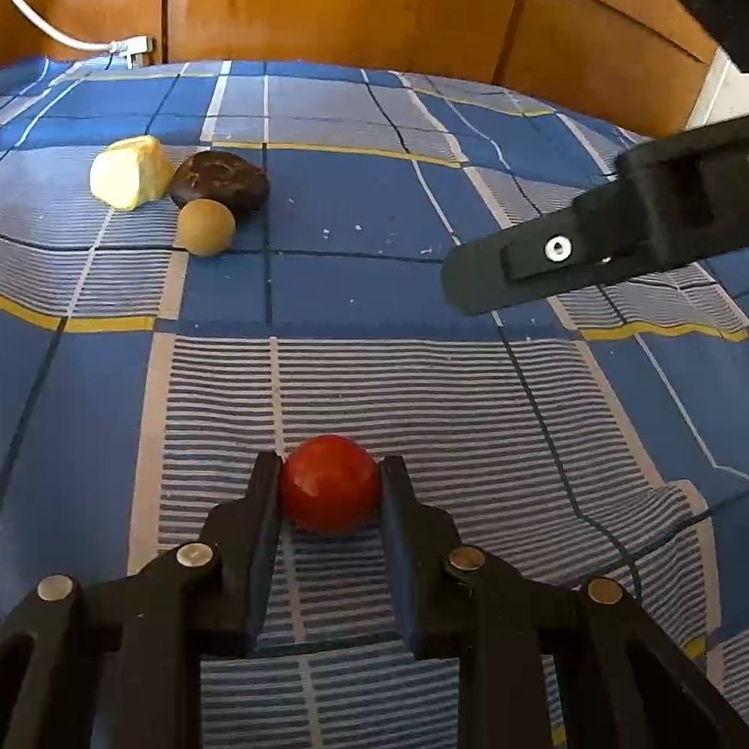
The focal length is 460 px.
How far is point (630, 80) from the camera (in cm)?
46.4
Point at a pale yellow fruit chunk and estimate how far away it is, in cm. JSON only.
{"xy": [133, 171], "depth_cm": 18.9}
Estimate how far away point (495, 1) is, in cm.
39.0
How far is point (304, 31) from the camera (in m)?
0.406
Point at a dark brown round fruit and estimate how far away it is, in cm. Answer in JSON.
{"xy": [212, 175], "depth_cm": 19.2}
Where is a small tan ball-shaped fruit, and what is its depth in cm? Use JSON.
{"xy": [203, 222], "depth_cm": 17.6}
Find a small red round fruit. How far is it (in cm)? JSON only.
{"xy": [329, 479], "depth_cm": 10.5}
